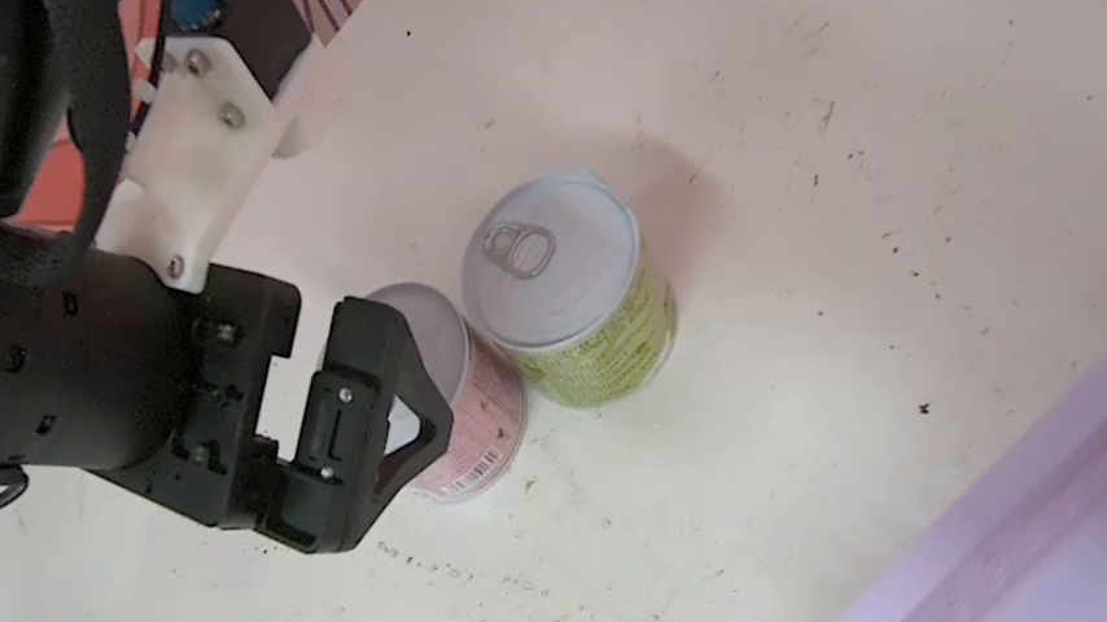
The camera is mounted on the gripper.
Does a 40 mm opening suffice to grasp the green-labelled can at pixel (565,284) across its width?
No.
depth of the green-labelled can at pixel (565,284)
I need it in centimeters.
The green-labelled can at pixel (565,284) sits about 34.4 cm away.
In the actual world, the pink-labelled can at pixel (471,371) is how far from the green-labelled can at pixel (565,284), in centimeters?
I get 5.0 cm.
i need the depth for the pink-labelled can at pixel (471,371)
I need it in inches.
The pink-labelled can at pixel (471,371) sits about 14.0 in away.
